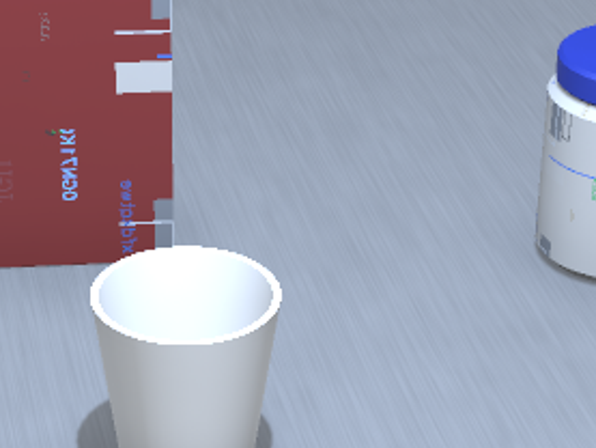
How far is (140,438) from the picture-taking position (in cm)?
80.9

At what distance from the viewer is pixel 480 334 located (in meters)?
0.938

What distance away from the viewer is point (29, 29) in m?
0.923

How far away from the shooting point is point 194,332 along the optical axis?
2.783 feet

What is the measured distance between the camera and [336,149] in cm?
109.1

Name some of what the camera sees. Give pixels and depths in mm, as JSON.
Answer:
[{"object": "cup", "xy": [186, 386], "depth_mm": 787}]

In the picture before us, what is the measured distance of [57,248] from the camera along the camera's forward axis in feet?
3.206

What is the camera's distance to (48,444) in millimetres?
857

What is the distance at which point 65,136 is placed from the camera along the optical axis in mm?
950
